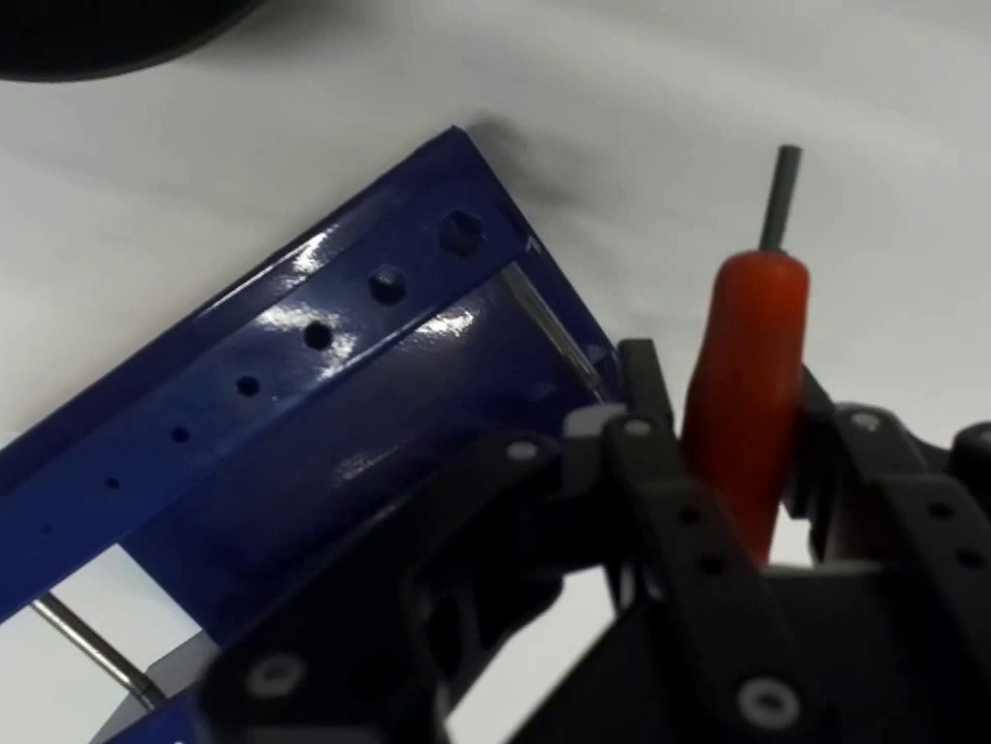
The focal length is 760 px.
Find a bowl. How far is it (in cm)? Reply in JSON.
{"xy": [78, 64], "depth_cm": 20.4}
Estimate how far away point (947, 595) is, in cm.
8.2
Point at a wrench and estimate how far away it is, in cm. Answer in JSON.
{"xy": [752, 351], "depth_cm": 14.0}
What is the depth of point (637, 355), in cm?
16.0
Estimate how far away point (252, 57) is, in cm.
25.5
